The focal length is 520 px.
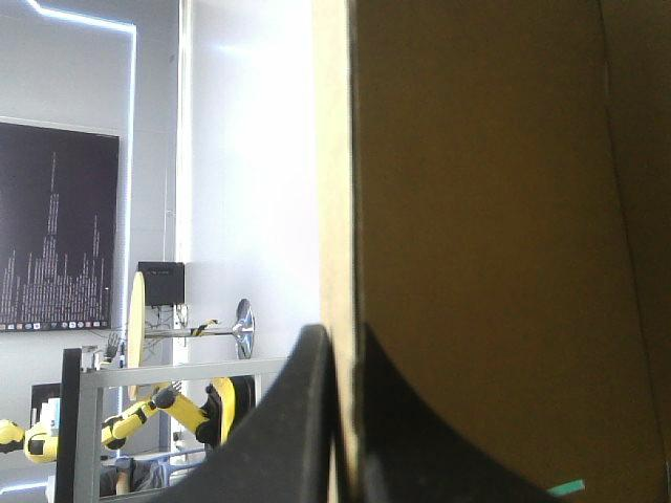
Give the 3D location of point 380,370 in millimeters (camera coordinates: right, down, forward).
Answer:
(9, 26, 93)

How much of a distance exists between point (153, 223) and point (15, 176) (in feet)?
3.084

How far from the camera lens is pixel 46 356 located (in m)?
3.456

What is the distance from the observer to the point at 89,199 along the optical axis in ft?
12.249

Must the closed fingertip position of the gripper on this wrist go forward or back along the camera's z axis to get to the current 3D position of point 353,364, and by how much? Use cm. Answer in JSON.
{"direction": "back", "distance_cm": 3.4}

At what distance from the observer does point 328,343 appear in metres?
0.105

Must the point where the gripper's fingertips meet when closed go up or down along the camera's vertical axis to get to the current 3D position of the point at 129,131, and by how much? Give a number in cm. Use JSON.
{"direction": "up", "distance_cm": 74.7}

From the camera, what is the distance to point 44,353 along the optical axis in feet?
11.336

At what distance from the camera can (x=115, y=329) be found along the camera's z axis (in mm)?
3693

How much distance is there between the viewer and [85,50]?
388.0 centimetres

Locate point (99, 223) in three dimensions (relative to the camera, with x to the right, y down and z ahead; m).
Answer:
(-1.665, -0.014, 3.743)

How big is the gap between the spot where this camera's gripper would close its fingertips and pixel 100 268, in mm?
3951

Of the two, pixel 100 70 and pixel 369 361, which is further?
pixel 100 70

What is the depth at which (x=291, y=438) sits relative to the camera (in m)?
0.073

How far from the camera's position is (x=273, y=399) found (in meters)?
0.085

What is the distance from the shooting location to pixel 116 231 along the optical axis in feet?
12.456

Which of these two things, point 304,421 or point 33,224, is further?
point 33,224

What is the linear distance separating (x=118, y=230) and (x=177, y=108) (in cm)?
109.3

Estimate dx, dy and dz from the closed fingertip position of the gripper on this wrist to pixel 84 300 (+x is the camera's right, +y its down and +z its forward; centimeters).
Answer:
(-171.2, 48.6, 350.2)

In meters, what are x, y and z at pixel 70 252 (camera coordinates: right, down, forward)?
(-1.803, 0.183, 3.620)

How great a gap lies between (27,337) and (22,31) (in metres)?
2.127

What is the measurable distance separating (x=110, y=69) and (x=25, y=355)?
212.7cm

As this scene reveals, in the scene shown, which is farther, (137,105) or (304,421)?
(137,105)

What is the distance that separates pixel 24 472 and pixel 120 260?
1.441 m

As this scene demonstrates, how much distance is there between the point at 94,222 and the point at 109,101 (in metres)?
0.935
